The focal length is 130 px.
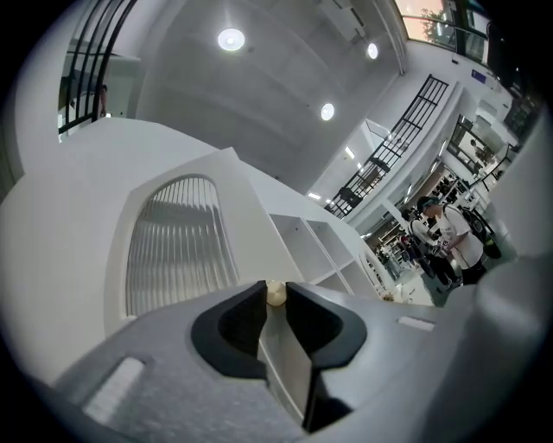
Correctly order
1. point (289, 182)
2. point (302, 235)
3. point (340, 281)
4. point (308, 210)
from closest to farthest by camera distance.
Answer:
point (340, 281), point (302, 235), point (308, 210), point (289, 182)

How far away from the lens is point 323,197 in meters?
5.745

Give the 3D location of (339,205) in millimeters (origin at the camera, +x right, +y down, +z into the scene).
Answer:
(2401, -527, 4698)

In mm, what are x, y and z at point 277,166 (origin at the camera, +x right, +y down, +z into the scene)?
(62, -2169, 5154)

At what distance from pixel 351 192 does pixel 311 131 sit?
2724 millimetres

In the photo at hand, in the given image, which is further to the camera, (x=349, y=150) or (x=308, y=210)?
(x=349, y=150)

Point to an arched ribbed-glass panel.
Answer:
(177, 242)

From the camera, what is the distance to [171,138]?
3.377 feet

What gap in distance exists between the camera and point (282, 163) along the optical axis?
5.098 m

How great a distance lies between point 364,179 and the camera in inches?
153.09

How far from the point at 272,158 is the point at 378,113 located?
15.397 feet

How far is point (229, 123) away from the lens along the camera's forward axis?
3403mm

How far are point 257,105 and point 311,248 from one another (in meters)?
4.558

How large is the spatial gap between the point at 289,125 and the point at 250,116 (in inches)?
55.78

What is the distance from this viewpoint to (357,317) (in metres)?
0.047

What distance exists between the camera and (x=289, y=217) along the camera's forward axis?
64.3cm

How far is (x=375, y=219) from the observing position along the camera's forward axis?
4084 millimetres

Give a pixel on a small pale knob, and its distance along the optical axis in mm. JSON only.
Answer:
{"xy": [276, 293], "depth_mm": 102}

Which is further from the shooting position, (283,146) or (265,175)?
(283,146)
